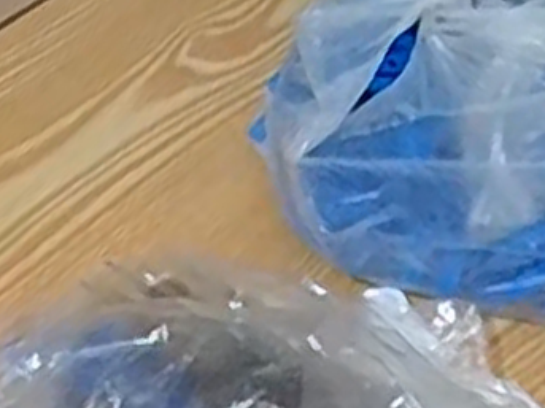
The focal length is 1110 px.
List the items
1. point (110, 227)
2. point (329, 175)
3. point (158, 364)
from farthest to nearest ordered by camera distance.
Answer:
point (110, 227) → point (329, 175) → point (158, 364)

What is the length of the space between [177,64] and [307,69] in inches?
5.61

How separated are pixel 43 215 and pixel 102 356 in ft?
0.448

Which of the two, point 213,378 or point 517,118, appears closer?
point 213,378

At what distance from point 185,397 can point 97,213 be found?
142 mm

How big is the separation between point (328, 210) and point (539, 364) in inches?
4.85

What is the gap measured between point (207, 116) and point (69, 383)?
0.209m

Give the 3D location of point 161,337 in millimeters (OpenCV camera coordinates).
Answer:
(-41, 49, 409)

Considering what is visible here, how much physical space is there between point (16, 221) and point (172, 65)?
13.4cm

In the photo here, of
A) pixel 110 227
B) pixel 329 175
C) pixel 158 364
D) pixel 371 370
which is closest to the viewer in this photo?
pixel 371 370

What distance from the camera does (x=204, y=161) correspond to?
0.558 metres

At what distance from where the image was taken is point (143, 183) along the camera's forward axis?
1.784 feet

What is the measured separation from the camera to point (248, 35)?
619mm

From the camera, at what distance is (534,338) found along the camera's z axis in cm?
51.1

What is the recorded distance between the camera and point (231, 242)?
52.4 centimetres

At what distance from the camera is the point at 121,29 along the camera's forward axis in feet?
2.008

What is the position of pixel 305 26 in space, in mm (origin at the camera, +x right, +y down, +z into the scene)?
(15, -78, 483)

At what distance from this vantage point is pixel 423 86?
0.489m

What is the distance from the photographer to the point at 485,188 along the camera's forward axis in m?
0.474

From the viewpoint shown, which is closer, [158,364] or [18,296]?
[158,364]

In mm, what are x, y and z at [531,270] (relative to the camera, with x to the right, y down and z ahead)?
(110, 28, 483)

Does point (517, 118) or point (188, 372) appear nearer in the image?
point (188, 372)

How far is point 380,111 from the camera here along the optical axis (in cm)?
47.2
